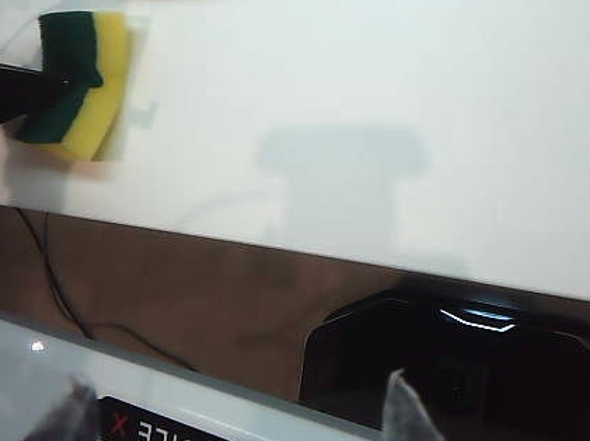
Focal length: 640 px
What lateral offset do the fingertips have to make up to be aligned with the sponge?
Options: right: 0.147 m | left: 0.147 m
-> left: 0.147 m
